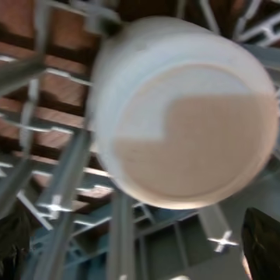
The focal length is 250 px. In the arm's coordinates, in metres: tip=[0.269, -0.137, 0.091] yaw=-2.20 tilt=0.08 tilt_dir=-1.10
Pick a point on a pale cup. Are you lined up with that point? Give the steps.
Pale cup: pixel (184, 109)
Spot straight below the gripper: (126, 139)
Error right in the image ≈ 0.017 m
Error up in the image ≈ 0.046 m
Image right, in the arm's axes = (cos(yaw), sin(yaw)) = (cos(-2.20), sin(-2.20)) = (-0.589, -0.808)
Image up, in the arm's axes = (-sin(yaw), cos(yaw)) = (0.808, -0.589)
Move = error right · image right + error up · image up = 0.017 · (-0.589, -0.808) + 0.046 · (0.808, -0.589) = (0.027, -0.041) m
Goal = tip + move = (0.269, -0.137) + (0.027, -0.041) = (0.296, -0.178) m
Length of the move = √(0.027² + (-0.041)²) = 0.049 m
Lined up (within 0.02 m)? 0.049 ≥ 0.02, so no
